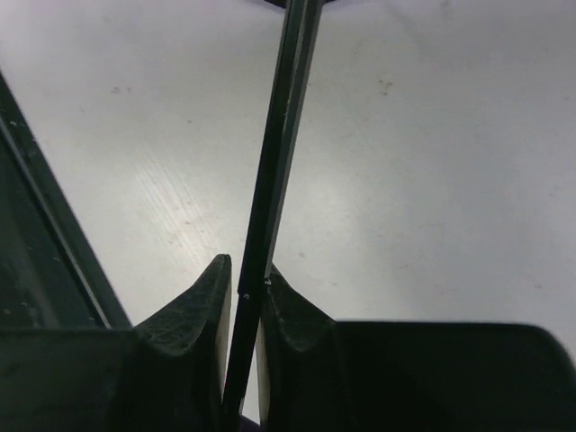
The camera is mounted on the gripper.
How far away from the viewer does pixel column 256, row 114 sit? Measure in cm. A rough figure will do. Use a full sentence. In this image, the depth of pixel column 256, row 114 is roughly 40 cm.
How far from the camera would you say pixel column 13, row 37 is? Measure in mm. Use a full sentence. From the viewpoint of this photo, pixel column 13, row 37 is 418 mm away.
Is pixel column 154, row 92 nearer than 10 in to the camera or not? No.
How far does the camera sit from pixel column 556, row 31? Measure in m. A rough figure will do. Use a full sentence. The distance from the camera to pixel column 556, row 31 is 0.39 m.
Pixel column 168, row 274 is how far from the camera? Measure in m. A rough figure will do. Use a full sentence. Relative to the camera, pixel column 168, row 274 sits at a depth of 0.40 m.
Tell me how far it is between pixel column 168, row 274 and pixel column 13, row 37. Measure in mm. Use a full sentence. The real-world distance between pixel column 168, row 274 and pixel column 13, row 37 is approximately 331 mm.
